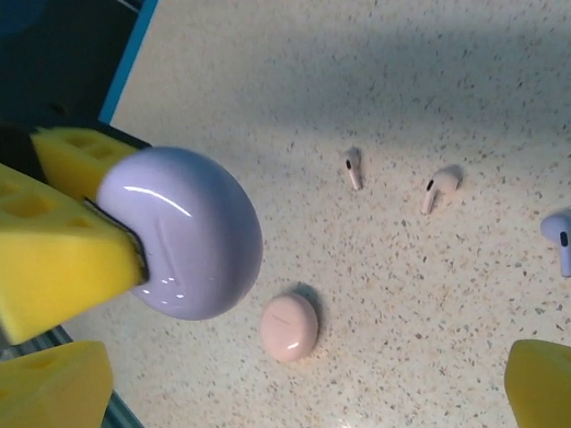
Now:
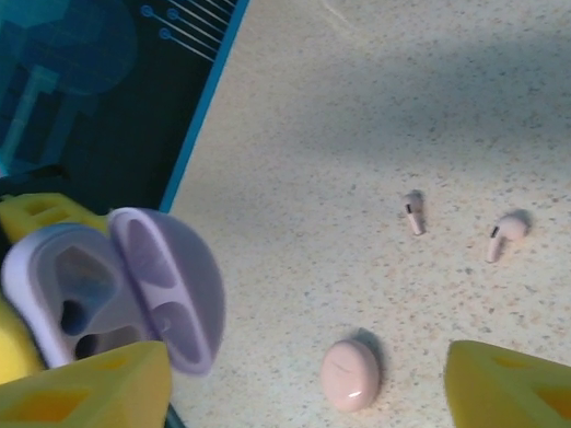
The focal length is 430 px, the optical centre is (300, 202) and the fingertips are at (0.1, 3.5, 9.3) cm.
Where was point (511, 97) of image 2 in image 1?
[447, 59]
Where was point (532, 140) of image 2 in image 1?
[465, 100]
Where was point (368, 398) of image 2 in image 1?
[306, 348]
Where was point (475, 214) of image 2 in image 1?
[411, 169]
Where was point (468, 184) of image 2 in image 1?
[405, 141]
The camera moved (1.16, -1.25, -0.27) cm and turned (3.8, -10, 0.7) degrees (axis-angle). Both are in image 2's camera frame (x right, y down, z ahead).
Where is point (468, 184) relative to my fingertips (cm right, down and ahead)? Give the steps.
Same point in image 1: (405, 141)
Lens distortion: small
Without the rotation = (405, 141) rotated by (-3.8, 10, -0.7) degrees = (487, 165)
Shift in x = 487 - 468 = 19 px
Pixels from centre = 487 - 300 = 187 px
Depth = (focal length · move right - pixels from centre · move ahead) / shift = (430 · 1.16 - 187 · (-0.27)) / 19 = (498.8 - (-50.49)) / 19 = 549.29 / 19 = 28.9 cm
Right of the camera = (x - centre x) · depth / focal length = (468 - 300) · 28.9 / 430 = 11.3 cm
Down from the camera = (y - centre y) · depth / focal length = (184 - 202) · 28.9 / 430 = -1.2 cm
Offset = (right, down, depth) - fingertips = (11.3, -1.2, 28.9) - (0.1, 3.5, 9.3) = (11.2, -4.7, 19.6) cm
Between the fingers? no
